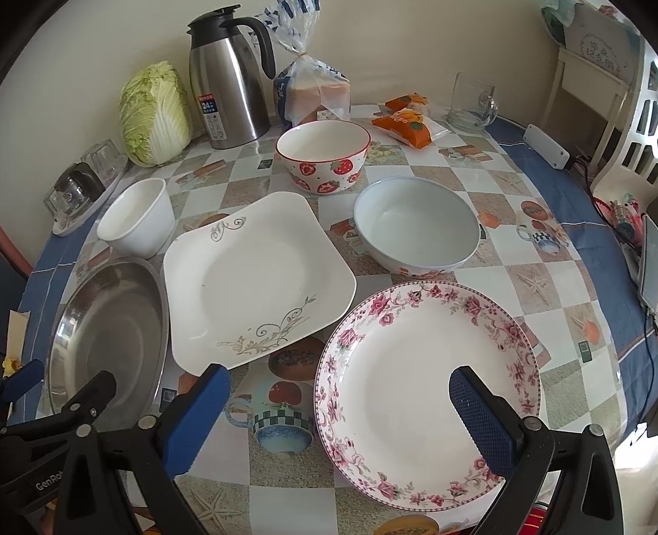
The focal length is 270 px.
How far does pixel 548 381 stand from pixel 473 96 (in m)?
0.489

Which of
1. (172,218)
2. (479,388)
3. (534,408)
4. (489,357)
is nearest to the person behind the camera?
(479,388)

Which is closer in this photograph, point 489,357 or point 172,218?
point 489,357

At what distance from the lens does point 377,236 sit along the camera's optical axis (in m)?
0.249

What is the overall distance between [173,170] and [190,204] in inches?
5.80

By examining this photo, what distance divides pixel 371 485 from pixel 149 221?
0.336m

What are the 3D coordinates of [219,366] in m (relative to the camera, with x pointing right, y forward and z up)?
(-0.044, 0.093, -0.038)

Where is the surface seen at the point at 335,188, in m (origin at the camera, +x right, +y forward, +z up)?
(0.008, 0.306, 0.094)

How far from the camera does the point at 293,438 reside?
168 millimetres

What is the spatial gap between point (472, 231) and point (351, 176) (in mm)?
153

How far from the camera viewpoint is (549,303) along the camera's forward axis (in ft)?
0.692

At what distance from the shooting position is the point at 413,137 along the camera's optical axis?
0.358 m

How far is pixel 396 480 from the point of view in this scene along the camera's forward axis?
5.32 inches

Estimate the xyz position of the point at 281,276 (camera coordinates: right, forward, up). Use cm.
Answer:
(-4.5, 24.8, -0.8)

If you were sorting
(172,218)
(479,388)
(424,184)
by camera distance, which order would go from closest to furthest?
(479,388)
(424,184)
(172,218)

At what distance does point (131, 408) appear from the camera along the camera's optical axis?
179mm

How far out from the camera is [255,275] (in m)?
0.251

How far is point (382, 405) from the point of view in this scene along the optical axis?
0.575 ft

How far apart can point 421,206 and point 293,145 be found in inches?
7.28

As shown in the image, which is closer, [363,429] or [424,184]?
[363,429]

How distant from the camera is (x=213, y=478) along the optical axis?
14.7 cm

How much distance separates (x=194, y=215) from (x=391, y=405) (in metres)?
0.328

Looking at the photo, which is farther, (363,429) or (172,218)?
(172,218)
